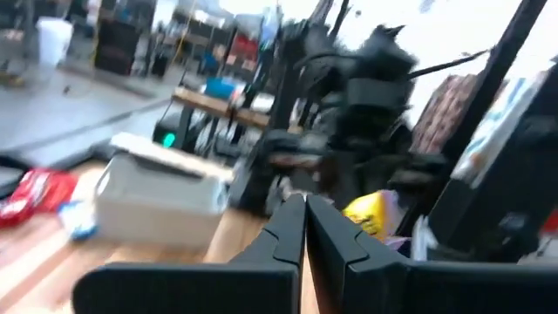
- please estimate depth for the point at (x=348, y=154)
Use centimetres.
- 27.7 centimetres.
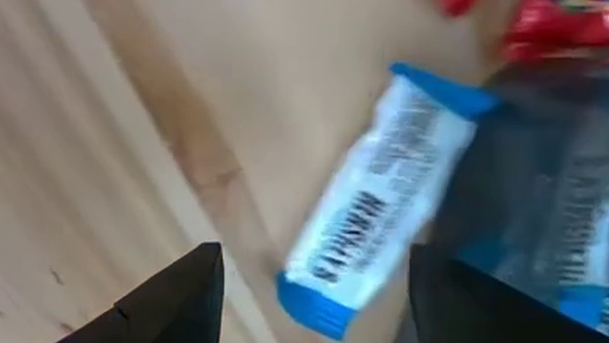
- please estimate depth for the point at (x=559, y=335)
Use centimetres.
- 6.9 centimetres.
